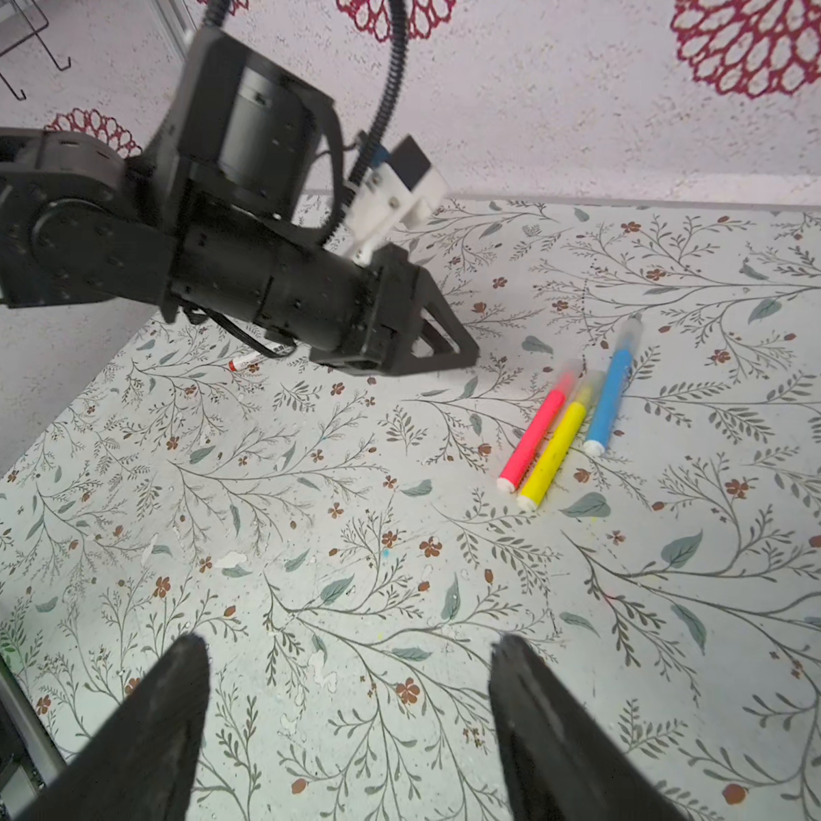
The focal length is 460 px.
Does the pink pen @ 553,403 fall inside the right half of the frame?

yes

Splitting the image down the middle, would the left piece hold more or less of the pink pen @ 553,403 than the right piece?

less

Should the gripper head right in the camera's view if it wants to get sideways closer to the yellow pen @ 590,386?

yes

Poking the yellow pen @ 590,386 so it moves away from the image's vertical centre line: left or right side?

left

